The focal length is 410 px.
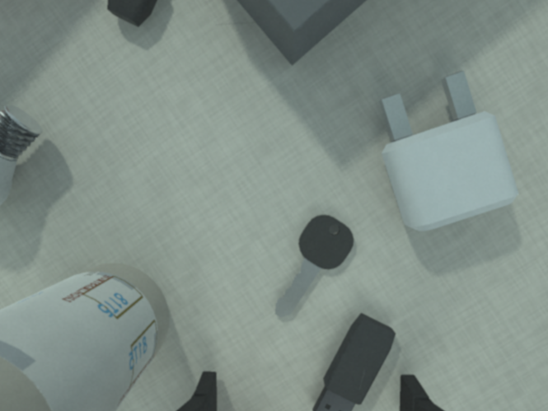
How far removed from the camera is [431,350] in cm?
15.7

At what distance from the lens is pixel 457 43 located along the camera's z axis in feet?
0.489

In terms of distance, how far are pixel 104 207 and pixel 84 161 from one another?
19 mm

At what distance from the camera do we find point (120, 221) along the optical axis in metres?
0.156

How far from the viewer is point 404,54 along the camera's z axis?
0.491ft

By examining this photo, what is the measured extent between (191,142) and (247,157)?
2.2 cm

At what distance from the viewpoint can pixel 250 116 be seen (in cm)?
15.2

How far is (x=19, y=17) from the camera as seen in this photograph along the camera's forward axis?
0.499 ft

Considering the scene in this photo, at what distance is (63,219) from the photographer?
157 millimetres

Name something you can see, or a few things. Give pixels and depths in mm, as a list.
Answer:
- bottle (66, 352): 93 mm
- key (316, 258): 152 mm
- plug (353, 369): 150 mm

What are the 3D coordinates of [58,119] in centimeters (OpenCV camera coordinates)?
(-8.1, -3.2, 15.4)

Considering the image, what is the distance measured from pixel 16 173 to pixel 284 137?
10.3 centimetres

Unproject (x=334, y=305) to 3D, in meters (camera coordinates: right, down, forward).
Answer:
(0.023, 0.038, 0.156)

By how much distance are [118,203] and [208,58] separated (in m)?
0.064

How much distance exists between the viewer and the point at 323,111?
5.97 inches
